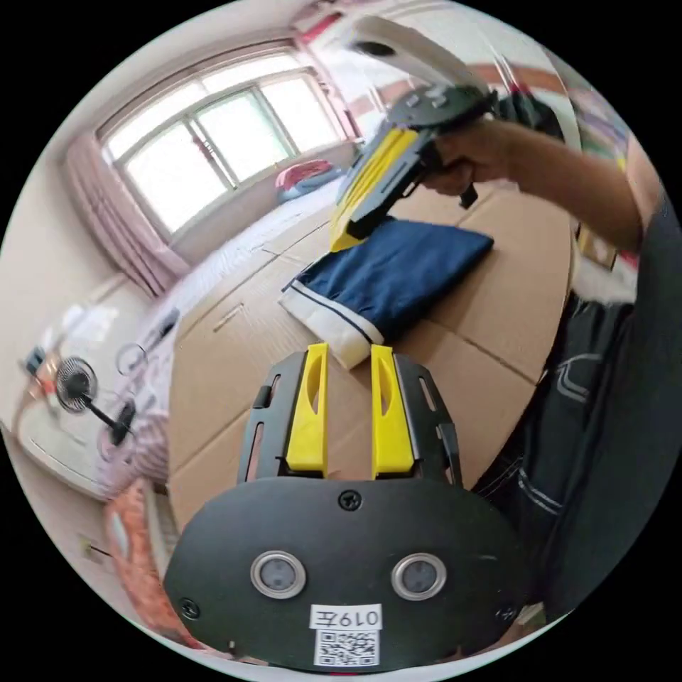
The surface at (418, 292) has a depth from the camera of 25.9 cm.
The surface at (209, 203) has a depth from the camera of 180.7 cm.
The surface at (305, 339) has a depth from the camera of 31.8 cm.
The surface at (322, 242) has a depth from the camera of 56.6 cm.
